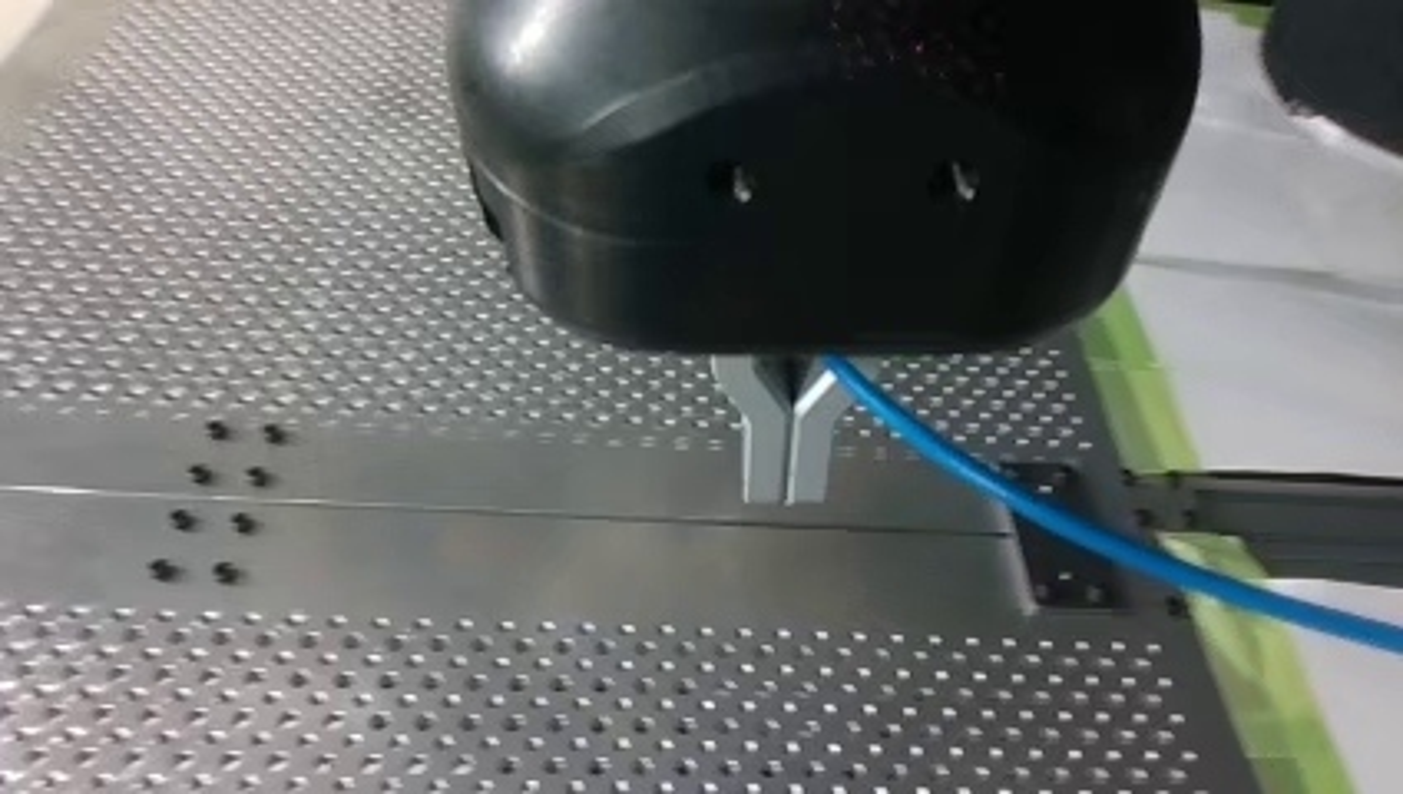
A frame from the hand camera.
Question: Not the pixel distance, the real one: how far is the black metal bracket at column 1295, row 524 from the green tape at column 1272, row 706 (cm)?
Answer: 13.9

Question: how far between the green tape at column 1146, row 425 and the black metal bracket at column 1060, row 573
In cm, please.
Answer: 15.0

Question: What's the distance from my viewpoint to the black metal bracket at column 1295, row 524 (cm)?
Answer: 61.1

